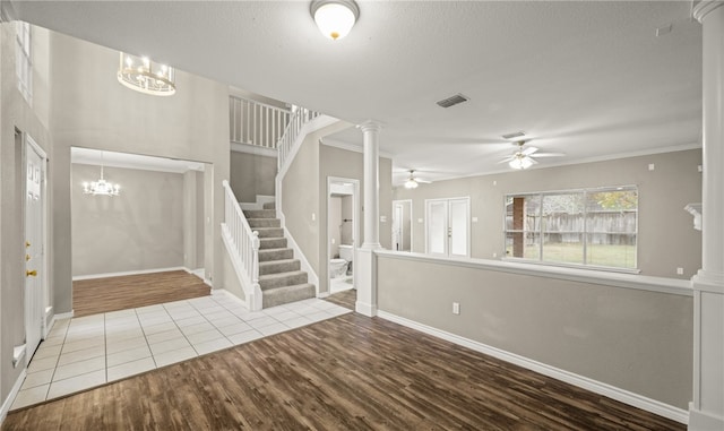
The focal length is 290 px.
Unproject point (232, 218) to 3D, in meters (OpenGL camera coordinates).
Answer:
(-2.27, -0.06, -5.03)

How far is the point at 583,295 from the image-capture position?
2354 millimetres

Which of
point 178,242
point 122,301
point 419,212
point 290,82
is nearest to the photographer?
point 290,82

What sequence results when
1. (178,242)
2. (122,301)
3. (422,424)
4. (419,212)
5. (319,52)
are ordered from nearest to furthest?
(422,424) < (319,52) < (122,301) < (178,242) < (419,212)

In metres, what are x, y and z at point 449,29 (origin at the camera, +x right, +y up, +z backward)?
(0.62, 1.31, -2.03)

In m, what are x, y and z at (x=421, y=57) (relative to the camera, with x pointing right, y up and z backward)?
(0.49, 1.31, -2.38)

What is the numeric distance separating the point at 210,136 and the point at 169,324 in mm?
3212

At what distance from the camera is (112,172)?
681cm

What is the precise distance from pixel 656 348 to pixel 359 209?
13.7ft

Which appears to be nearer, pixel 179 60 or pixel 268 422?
pixel 268 422

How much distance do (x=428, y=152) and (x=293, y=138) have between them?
2.73 metres

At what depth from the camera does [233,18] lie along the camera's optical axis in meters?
1.91

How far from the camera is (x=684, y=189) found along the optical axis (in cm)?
521

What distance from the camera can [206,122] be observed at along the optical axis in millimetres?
5188

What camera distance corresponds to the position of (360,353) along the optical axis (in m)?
2.96

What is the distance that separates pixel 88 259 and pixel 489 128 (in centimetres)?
868

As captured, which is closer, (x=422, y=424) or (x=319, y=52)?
(x=422, y=424)

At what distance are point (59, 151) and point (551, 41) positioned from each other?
5.81m

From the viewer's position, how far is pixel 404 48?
2.25 meters

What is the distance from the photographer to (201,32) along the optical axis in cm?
204

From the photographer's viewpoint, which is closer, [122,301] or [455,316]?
[455,316]

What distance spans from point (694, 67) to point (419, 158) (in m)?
4.29

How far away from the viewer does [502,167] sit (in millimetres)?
7477
